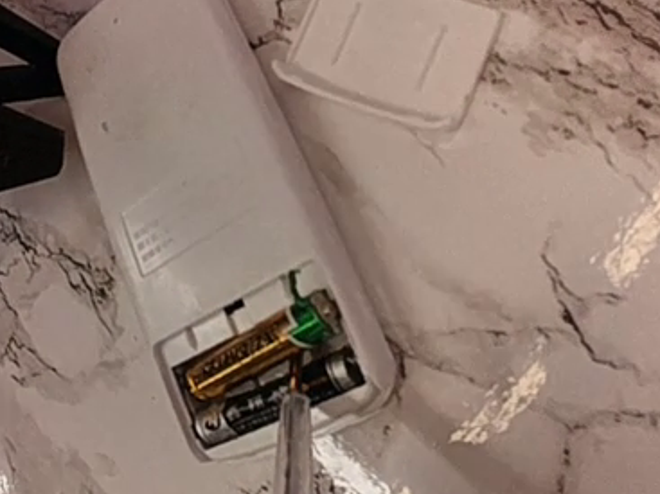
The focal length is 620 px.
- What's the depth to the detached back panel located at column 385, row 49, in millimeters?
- Somewhere near 145 mm.
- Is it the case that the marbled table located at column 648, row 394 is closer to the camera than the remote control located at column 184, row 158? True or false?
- true
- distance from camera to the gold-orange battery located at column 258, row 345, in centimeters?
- Its depth is about 13.4 cm.
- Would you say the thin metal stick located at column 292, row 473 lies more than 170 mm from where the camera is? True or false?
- false
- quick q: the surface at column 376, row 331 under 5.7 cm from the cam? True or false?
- false
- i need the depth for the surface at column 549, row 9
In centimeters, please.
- About 13.2 cm from the camera.
